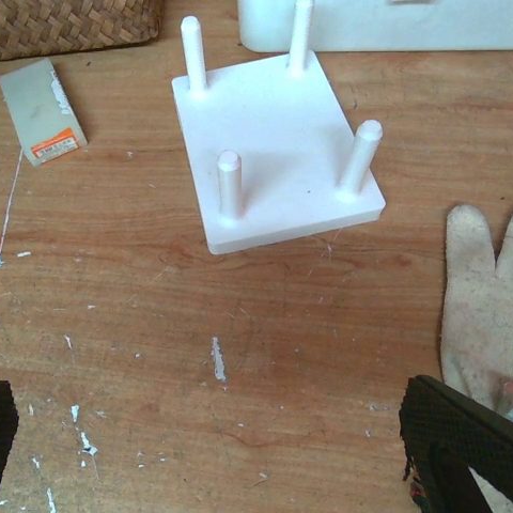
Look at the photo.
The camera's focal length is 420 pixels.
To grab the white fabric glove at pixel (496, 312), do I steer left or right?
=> Right.
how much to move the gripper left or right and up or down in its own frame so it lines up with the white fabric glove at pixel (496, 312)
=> 17.0 centimetres right and 6.8 centimetres down.
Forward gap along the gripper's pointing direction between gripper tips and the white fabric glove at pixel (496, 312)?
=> 13.4 centimetres.
